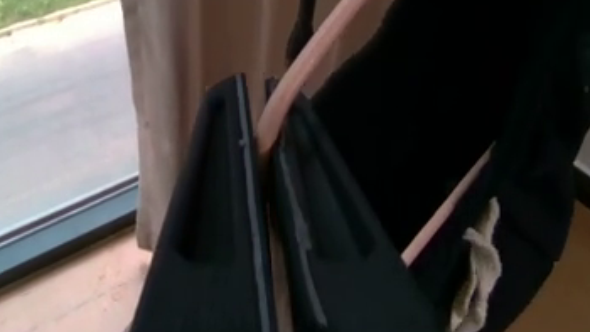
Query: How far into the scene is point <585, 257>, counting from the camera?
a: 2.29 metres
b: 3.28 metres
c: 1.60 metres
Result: c
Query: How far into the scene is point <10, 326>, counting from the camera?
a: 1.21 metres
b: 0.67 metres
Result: a
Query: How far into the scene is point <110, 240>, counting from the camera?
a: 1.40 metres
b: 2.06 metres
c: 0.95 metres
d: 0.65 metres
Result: a
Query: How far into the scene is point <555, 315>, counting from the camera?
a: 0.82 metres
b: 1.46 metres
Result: b
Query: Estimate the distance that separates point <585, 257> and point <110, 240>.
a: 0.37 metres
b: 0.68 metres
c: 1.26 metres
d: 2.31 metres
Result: c
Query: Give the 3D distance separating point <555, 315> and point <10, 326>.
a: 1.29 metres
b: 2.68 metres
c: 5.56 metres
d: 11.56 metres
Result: a
